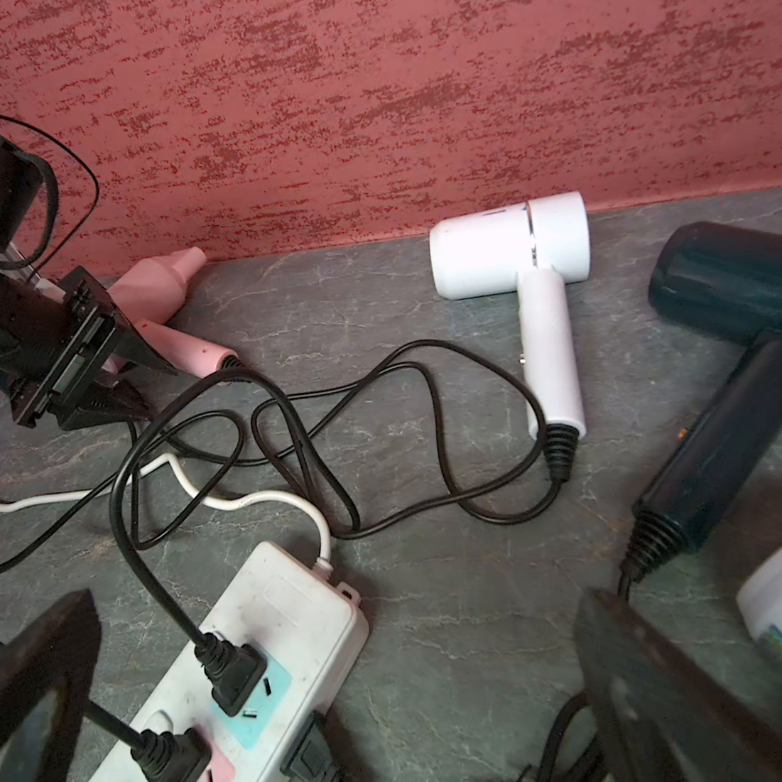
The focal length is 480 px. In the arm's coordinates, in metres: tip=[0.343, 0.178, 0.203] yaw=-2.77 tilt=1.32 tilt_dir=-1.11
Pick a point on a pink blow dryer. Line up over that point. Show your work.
Pink blow dryer: pixel (172, 334)
Spot straight below the gripper: below the picture
Offset right in the picture ≈ -0.221 m
Offset up in the picture ≈ 0.322 m
Picture right, in the arm's axes = (cos(yaw), sin(yaw)) = (cos(-2.77), sin(-2.77)) = (-0.932, -0.363)
Picture up, in the arm's axes = (-sin(yaw), cos(yaw)) = (0.363, -0.932)
Move = offset right × picture right + offset up × picture up = -0.221 × (-0.932, -0.363) + 0.322 × (0.363, -0.932) = (0.323, -0.220) m
Target = tip + move = (0.343, 0.178) + (0.323, -0.220) = (0.666, -0.042) m
Distance to move = √(0.323² + (-0.220)²) = 0.391 m
Already lined up (within 0.02 m)? 0.391 ≥ 0.02, so no
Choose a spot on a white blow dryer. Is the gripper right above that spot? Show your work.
White blow dryer: pixel (513, 249)
Spot straight below the gripper: below the picture
Offset right in the picture ≈ 0.097 m
Offset up in the picture ≈ 0.291 m
Picture right, in the arm's axes = (cos(yaw), sin(yaw)) = (cos(-2.77), sin(-2.77)) = (-0.932, -0.363)
Picture up, in the arm's axes = (-sin(yaw), cos(yaw)) = (0.363, -0.932)
Move = offset right × picture right + offset up × picture up = 0.097 × (-0.932, -0.363) + 0.291 × (0.363, -0.932) = (0.015, -0.306) m
Target = tip + move = (0.343, 0.178) + (0.015, -0.306) = (0.358, -0.128) m
Distance to move = √(0.015² + (-0.306)²) = 0.306 m
Lined up (within 0.02 m)? 0.306 ≥ 0.02, so no
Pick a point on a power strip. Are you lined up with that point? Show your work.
Power strip: pixel (290, 618)
Spot straight below the gripper: below the picture
Offset right in the picture ≈ -0.082 m
Offset up in the picture ≈ 0.066 m
Picture right, in the arm's axes = (cos(yaw), sin(yaw)) = (cos(-2.77), sin(-2.77)) = (-0.932, -0.363)
Picture up, in the arm's axes = (-sin(yaw), cos(yaw)) = (0.363, -0.932)
Move = offset right × picture right + offset up × picture up = -0.082 × (-0.932, -0.363) + 0.066 × (0.363, -0.932) = (0.100, -0.032) m
Target = tip + move = (0.343, 0.178) + (0.100, -0.032) = (0.443, 0.146) m
Distance to move = √(0.100² + (-0.032)²) = 0.105 m
Lined up (within 0.02 m)? 0.105 ≥ 0.02, so no
